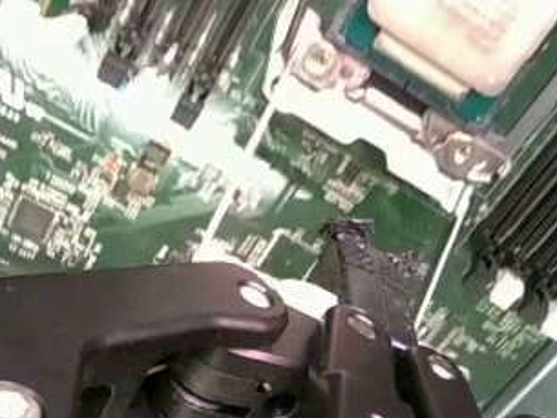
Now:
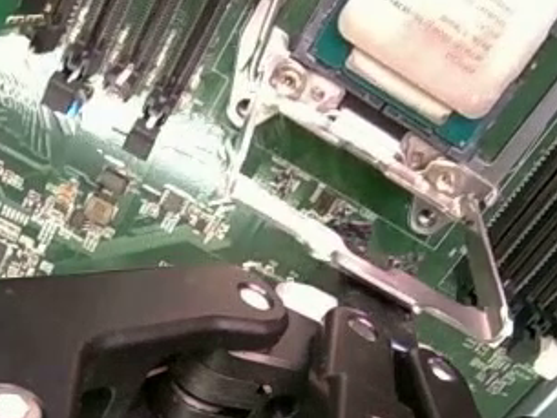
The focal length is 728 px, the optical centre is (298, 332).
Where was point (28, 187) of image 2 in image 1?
[76, 158]
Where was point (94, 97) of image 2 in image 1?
[140, 74]
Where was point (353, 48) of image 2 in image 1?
[380, 30]
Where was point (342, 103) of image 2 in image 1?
[368, 81]
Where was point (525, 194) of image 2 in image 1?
[536, 166]
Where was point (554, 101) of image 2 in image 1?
out of view
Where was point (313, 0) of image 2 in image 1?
out of view
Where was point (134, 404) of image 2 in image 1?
on the gripper
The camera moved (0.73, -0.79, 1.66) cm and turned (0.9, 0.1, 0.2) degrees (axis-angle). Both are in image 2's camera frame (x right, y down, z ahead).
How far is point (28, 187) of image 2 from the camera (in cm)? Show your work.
Match in image 1: (76, 158)
Lens distortion: small
With the camera's turn undone = (76, 158) rotated by (-0.9, -0.1, -0.2) degrees = (75, 171)
Disparity in x = 75 - 28 = 47 px
Pixels from centre = 75 - 298 = -223 px
Depth = (focal length × move right - pixels from centre × move ahead) / disparity = (728 × 0.73 - (-223) × 1.66) / 47 = (531.44 - (-370.18)) / 47 = 901.62 / 47 = 19.2 cm
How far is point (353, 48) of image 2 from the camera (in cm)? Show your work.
Match in image 1: (380, 30)
Lens distortion: small
With the camera's turn undone = (380, 30) rotated by (-0.9, -0.1, -0.2) degrees = (377, 43)
Disparity in x = 377 - 353 = 24 px
Pixels from centre = 377 - 298 = 79 px
Depth = (focal length × move right - pixels from centre × move ahead) / disparity = (728 × 0.73 - 79 × 1.66) / 24 = (531.44 - 131.14) / 24 = 400.3 / 24 = 16.7 cm
